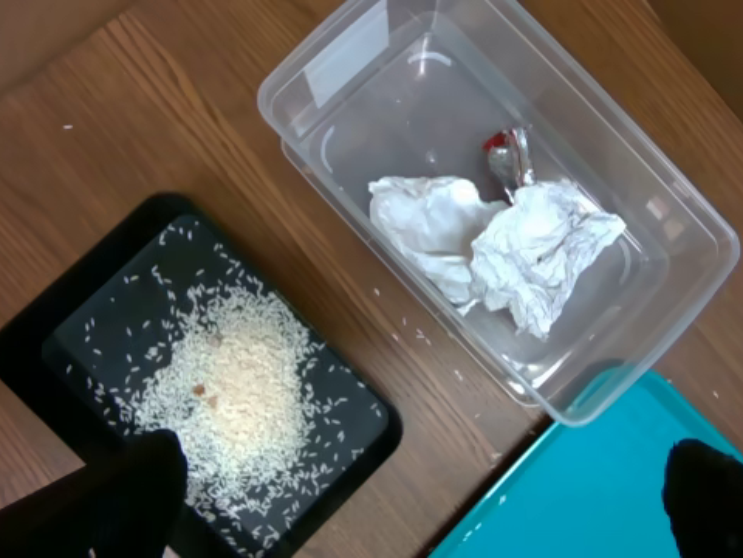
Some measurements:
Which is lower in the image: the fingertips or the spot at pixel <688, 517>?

The spot at pixel <688, 517>

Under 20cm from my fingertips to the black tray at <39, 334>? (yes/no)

No

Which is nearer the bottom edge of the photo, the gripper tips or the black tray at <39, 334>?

The gripper tips

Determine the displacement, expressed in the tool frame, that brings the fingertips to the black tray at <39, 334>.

Left 31.0cm; down 14.1cm; forward 26.7cm

